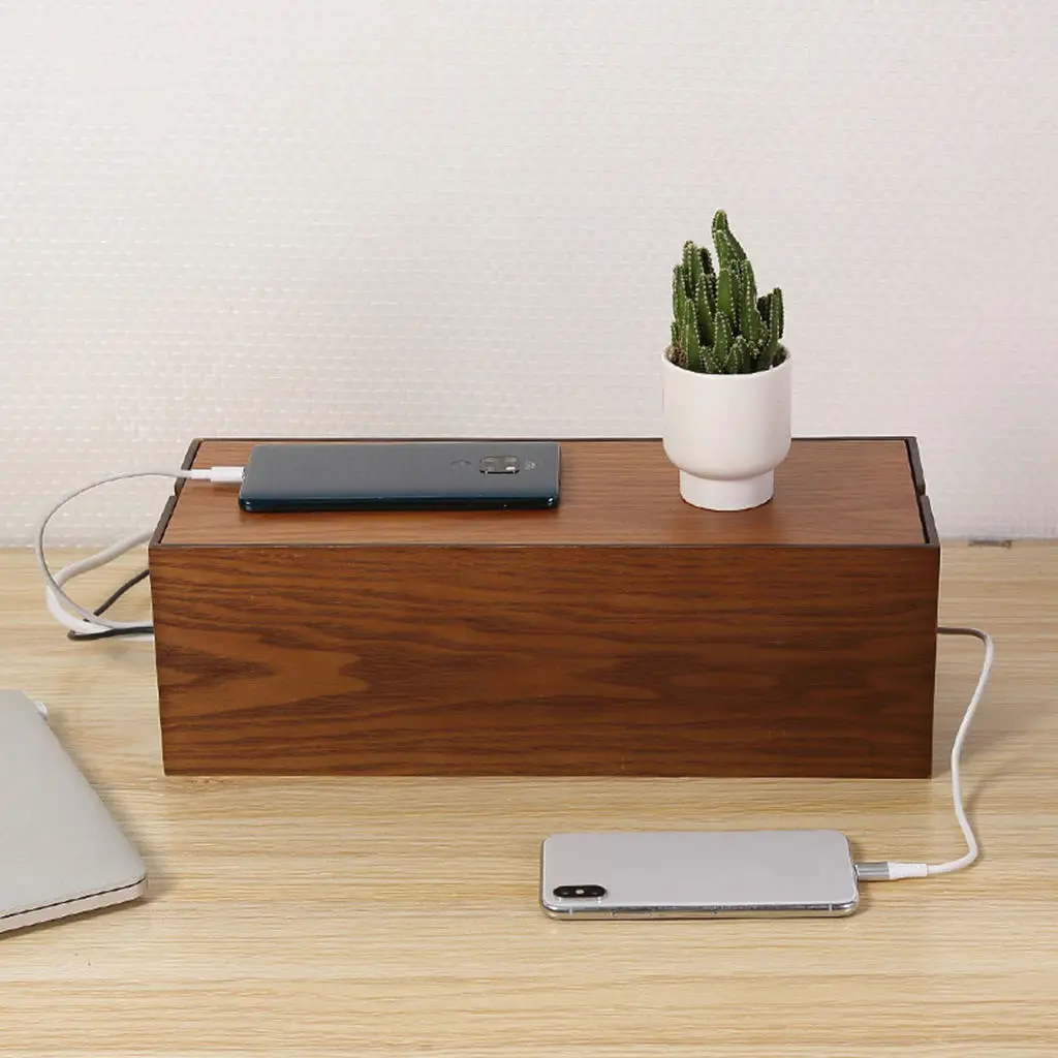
Tell me the distance from the viewpoint to the dark brown wood box @ column 558, row 628. Round it. Say it as you would aloud.
One hundred twenty-five centimetres.
If I drew a straight line from the dark brown wood box @ column 558, row 628 to the white smartphone @ column 698, row 875, how long would it be? Round it. Say it as you would aloud.
Fourteen centimetres.
What depth would a depth sensor at the camera report for the dark blue smartphone @ column 401, row 476? Round it. Say it as you would aloud.
One hundred thirty-one centimetres.
Estimate the distance from the camera to the white smartphone @ column 698, row 875. Round it. Say it as you would aloud.
One hundred twenty centimetres.
Please tell me the depth of the wooden box lid as seen from the camera. Round it. Say it as you would aloud.
One hundred twenty-nine centimetres.
